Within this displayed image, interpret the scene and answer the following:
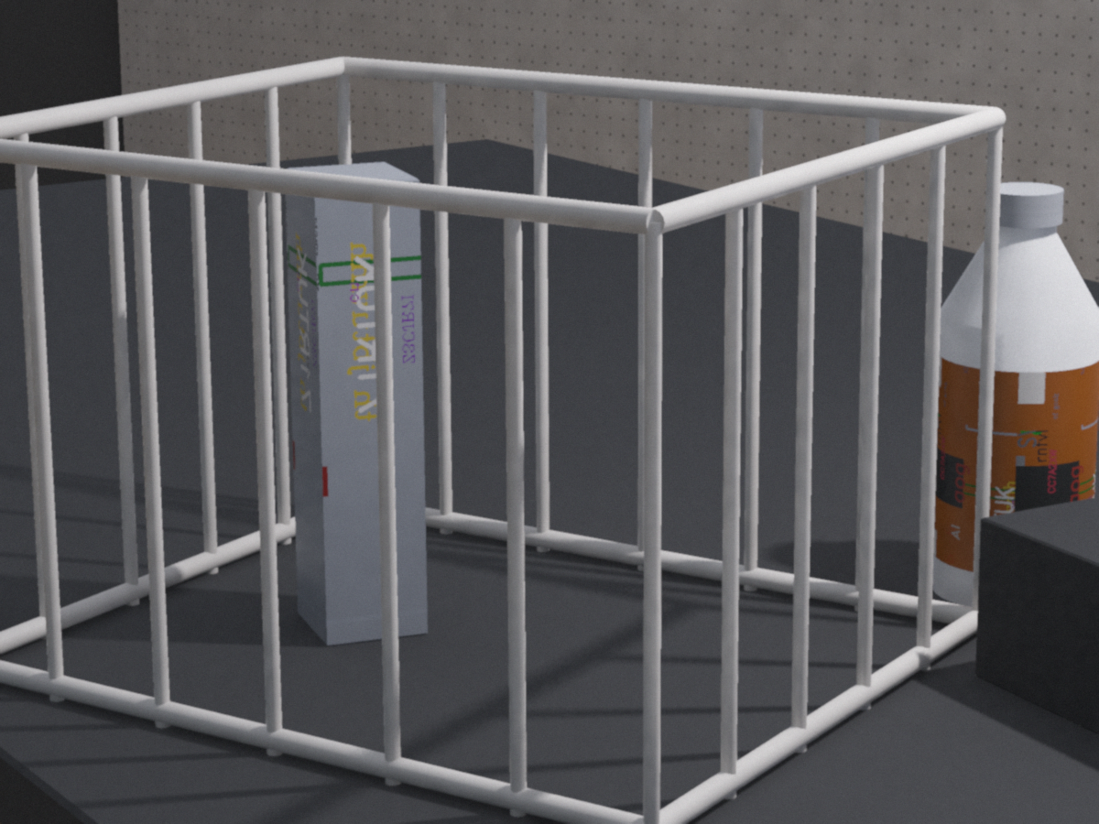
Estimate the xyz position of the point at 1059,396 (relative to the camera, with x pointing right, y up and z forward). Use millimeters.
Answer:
(199, 6, 1080)

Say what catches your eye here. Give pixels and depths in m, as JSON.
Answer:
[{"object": "bottle", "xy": [1025, 384], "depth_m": 1.076}]

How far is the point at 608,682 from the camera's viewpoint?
1025mm

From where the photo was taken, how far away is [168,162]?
0.923 meters

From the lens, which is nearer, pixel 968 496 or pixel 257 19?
pixel 968 496

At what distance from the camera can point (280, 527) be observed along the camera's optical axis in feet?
3.906

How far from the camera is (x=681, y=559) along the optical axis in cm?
114.3

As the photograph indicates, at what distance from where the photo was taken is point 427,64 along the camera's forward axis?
116.3cm

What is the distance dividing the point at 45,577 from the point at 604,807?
0.239 meters

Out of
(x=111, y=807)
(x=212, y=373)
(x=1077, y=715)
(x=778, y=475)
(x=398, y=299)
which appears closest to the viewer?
(x=111, y=807)

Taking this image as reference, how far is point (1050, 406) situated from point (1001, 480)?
0.116 ft

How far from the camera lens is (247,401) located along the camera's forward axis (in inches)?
56.78

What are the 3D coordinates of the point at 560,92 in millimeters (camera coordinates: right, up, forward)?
(5, 131, 1127)

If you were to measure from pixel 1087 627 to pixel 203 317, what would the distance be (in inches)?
15.14

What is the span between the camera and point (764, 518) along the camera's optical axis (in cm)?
122.9

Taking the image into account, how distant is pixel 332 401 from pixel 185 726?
0.465 feet

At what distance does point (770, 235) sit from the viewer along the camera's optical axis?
1.881 m

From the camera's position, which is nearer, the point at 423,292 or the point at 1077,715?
the point at 1077,715
